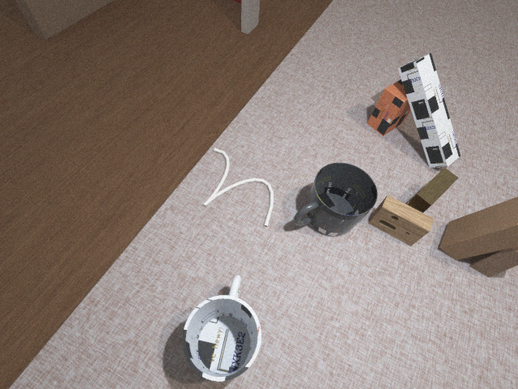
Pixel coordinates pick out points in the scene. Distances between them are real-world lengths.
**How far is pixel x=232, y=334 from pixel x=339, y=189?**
29.2 cm.

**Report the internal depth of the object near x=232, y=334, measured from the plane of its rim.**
7.9 cm.

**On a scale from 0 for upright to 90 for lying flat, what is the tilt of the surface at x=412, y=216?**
89 degrees.

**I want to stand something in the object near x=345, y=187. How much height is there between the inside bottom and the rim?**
7.9 cm.

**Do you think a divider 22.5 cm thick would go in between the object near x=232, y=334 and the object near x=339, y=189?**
No.

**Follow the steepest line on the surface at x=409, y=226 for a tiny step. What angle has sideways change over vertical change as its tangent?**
1 degree.

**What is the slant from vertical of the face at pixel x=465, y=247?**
0 degrees.

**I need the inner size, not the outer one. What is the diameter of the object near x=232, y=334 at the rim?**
7.9 cm.

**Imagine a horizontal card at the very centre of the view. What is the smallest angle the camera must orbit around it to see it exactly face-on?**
32 degrees.

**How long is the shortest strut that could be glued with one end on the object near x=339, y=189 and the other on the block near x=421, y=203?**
7.8 cm.

